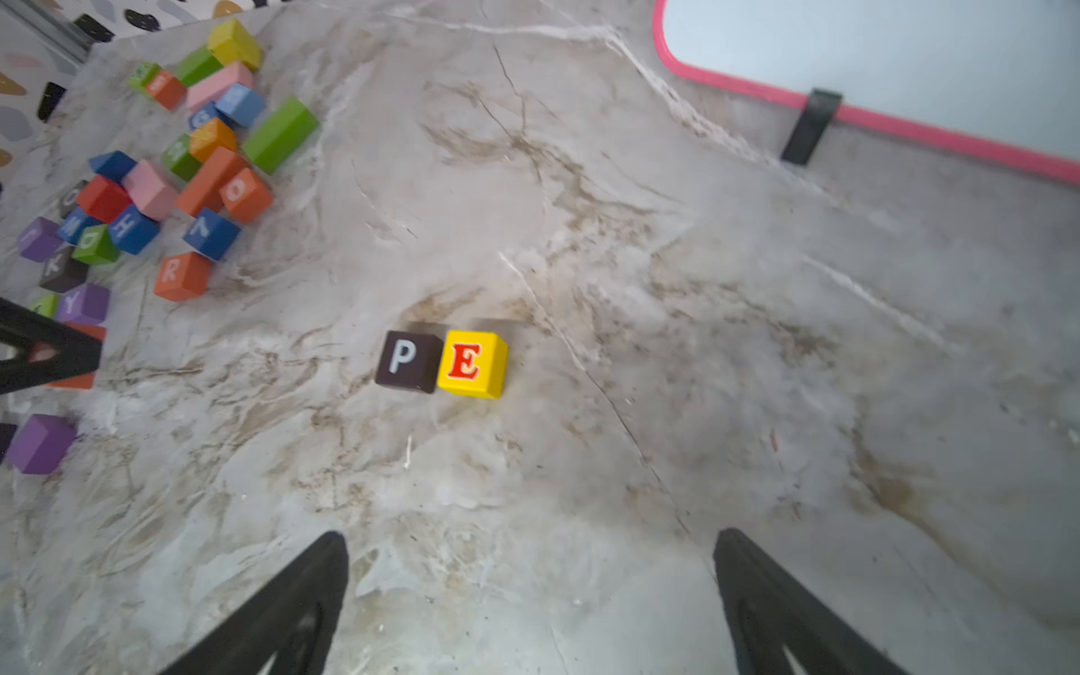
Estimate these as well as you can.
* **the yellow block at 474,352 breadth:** 33 mm
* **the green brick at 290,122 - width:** 32 mm
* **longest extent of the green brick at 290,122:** 59 mm
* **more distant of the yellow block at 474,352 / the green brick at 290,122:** the green brick
